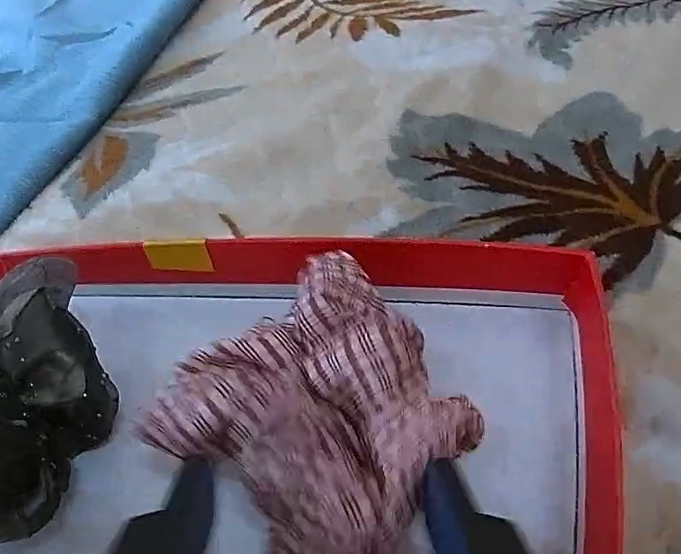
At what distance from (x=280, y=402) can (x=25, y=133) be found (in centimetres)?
27.7

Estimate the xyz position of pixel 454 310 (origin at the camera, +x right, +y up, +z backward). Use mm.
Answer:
(36, -10, -168)

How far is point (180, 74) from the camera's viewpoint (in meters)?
0.305

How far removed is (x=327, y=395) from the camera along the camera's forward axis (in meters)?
0.133

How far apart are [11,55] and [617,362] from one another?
492 mm

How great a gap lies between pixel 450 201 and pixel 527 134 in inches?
2.04

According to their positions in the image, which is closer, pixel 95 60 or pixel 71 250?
pixel 71 250

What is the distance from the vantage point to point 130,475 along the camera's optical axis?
0.509 feet

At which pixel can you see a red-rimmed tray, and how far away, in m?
(601, 372), 0.130 m

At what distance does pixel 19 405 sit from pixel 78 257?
6.9 centimetres

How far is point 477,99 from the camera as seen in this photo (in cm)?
23.7

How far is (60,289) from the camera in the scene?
15.5 cm

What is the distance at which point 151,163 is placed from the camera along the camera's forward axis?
256 millimetres

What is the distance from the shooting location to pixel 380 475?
0.118m

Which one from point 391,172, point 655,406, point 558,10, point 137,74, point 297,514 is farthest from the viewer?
point 137,74

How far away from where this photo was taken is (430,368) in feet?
0.524

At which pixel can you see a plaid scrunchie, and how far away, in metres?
(326, 435), 0.125 metres

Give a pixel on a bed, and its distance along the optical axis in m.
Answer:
[634, 71], 0.232 m

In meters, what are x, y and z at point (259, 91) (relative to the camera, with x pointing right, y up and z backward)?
(-0.042, 0.099, -0.273)

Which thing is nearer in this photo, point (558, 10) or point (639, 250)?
point (639, 250)
